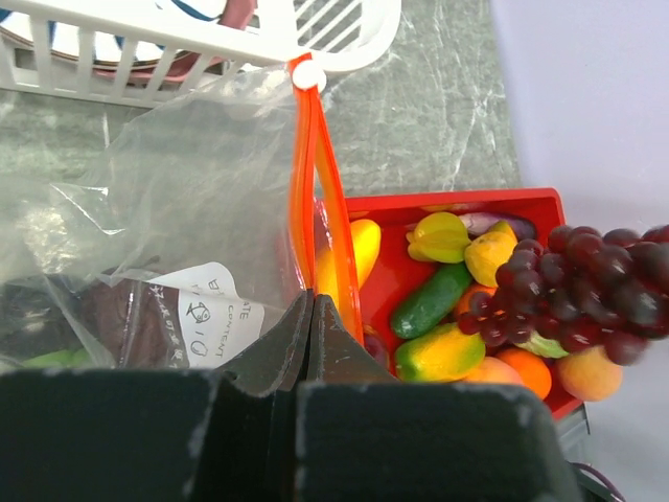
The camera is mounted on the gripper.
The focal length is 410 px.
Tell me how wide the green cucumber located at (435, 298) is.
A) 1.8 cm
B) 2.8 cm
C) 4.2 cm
C
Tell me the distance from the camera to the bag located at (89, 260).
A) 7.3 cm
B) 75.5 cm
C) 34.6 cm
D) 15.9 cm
C
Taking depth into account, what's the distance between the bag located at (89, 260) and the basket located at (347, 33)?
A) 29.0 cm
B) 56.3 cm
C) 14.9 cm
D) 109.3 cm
A
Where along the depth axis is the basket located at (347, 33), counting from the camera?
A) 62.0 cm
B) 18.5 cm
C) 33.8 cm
C
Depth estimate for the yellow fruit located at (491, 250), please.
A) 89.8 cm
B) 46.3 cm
B
